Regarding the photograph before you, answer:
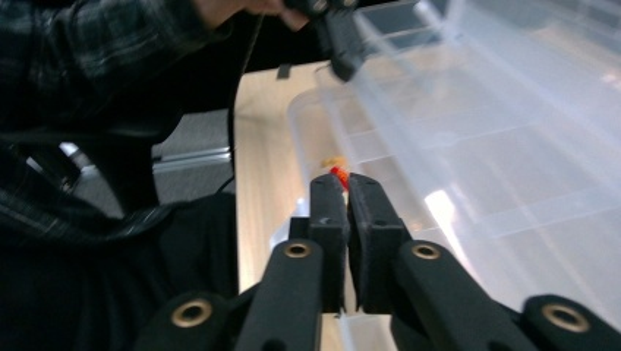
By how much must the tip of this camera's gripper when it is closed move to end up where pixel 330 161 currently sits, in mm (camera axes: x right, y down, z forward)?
(15, -23, 269)

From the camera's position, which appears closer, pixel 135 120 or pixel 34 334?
pixel 34 334

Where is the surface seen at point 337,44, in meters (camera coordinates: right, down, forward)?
(0.017, -0.082, 0.199)

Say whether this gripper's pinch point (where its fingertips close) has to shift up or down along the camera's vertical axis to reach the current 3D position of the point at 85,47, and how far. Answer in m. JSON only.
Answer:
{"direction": "up", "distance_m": 0.143}

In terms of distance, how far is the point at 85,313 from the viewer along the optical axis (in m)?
0.305

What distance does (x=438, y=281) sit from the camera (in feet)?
0.210

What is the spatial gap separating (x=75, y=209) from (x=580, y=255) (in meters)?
0.479

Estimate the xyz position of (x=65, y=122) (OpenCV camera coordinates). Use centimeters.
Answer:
(-29.8, -6.5, 38.5)

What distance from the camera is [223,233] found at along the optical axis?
41.0 centimetres

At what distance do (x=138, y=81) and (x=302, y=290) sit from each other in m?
0.393

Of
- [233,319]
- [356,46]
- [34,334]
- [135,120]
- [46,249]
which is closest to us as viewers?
[233,319]

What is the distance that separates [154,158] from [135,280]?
1.225 m

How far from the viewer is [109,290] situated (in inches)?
13.27

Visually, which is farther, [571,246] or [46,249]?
[46,249]

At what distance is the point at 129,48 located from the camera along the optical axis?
0.337 m

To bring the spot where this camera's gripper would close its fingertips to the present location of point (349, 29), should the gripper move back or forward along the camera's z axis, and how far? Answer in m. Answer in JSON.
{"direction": "forward", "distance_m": 0.092}

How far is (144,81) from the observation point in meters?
0.378

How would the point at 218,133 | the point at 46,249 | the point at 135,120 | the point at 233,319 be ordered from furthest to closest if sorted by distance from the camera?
the point at 218,133 → the point at 135,120 → the point at 46,249 → the point at 233,319

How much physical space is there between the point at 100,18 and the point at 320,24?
0.259m

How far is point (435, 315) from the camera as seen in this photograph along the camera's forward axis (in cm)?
5.6

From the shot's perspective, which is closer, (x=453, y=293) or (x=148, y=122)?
(x=453, y=293)

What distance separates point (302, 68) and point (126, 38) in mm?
296

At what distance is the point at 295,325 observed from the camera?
5.3 cm

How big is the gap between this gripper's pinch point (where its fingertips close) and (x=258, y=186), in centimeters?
27.2

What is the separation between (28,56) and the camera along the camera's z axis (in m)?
0.332

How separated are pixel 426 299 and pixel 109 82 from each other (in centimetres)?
41.1

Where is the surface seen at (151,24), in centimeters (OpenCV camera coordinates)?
(-16.1, -15.4, 32.2)
